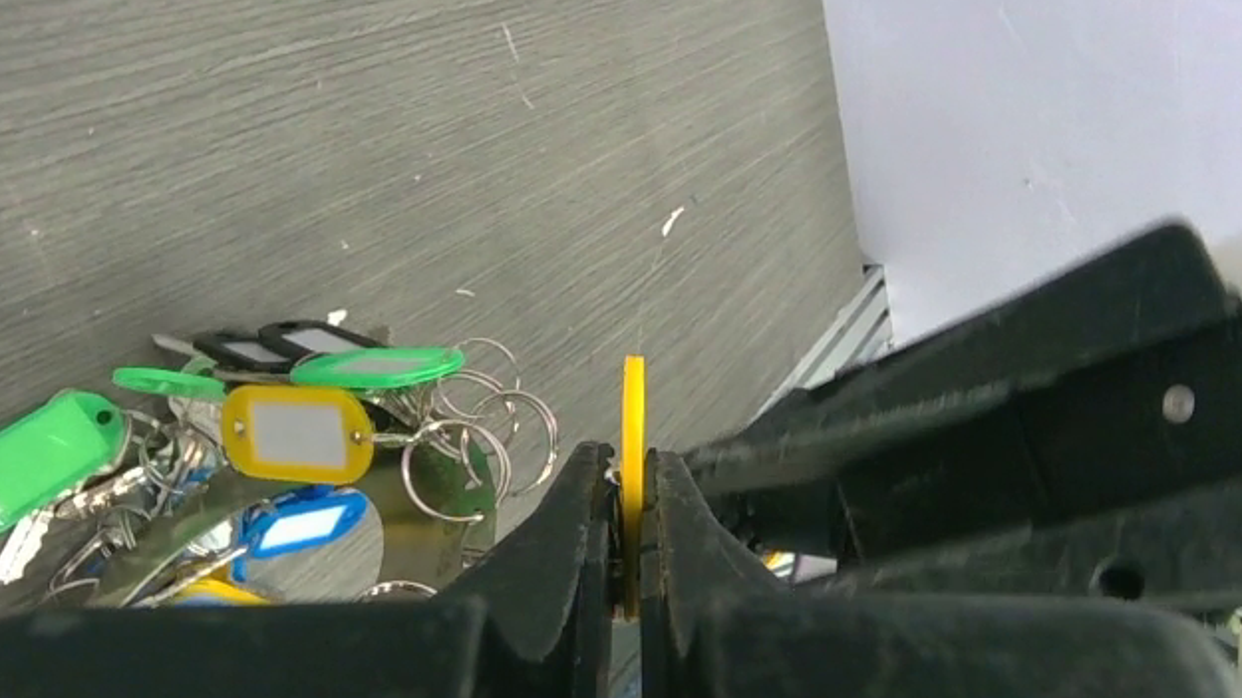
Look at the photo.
Let me know the depth of the green tag @ (58,444).
A) 22.3 cm
B) 10.7 cm
Answer:
A
Judging by the image, how wide do you think the yellow key tag @ (293,428) is?
A) 2.1 cm
B) 1.0 cm
Answer:
A
what depth is the yellow key tag @ (293,428) at
A) 4.2 cm
B) 8.9 cm
C) 18.9 cm
Answer:
C
